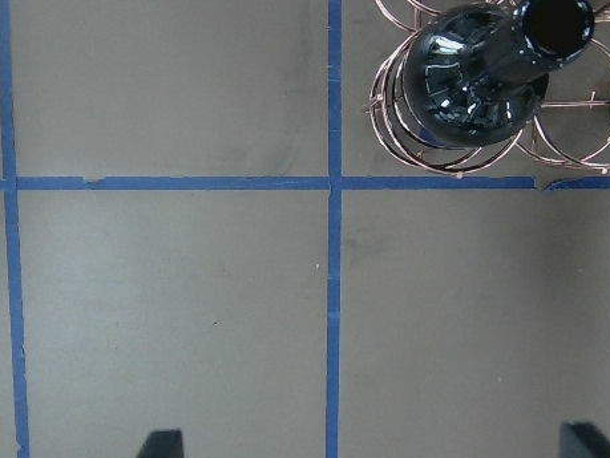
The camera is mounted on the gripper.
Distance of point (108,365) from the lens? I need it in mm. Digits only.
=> 488
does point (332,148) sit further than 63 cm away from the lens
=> Nope
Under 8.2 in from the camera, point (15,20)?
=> Nope
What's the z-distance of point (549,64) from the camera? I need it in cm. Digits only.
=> 20.9
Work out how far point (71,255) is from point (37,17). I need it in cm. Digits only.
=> 17.7
